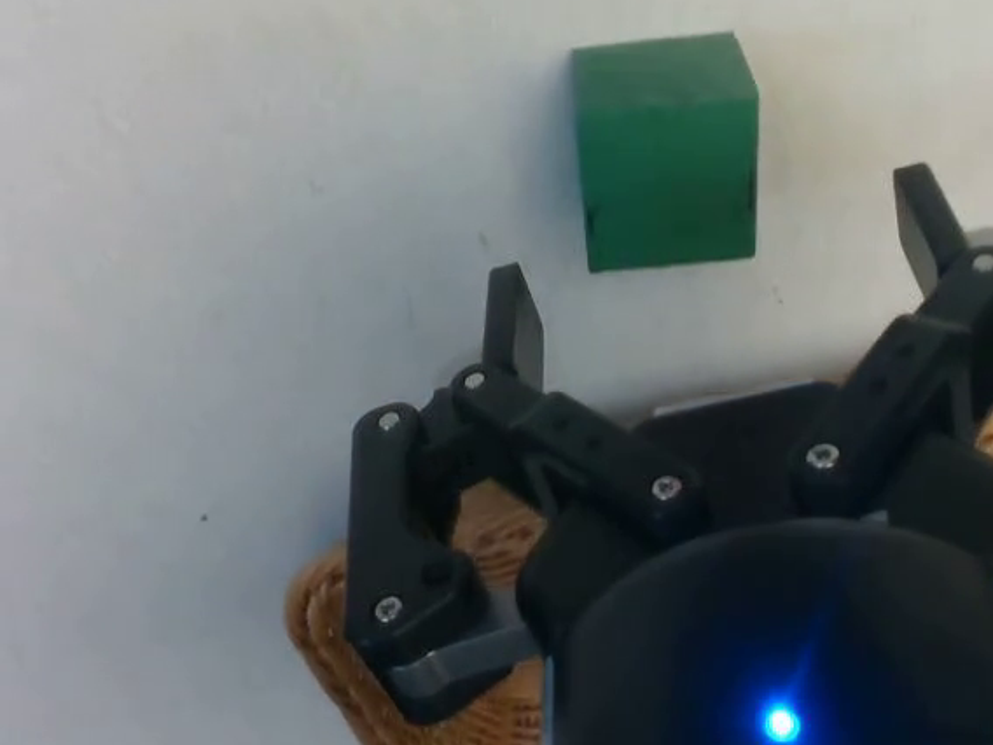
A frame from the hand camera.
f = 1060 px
- For my lab report, what is the width of the green block? (Unit: inches)
- 2 in
- Need the farther of the wicker basket and the green block from the camera.
- the wicker basket
- What's the 3D distance the wicker basket at [492, 744] to the green block at [666, 109]? (Unit: inches)
- 12 in
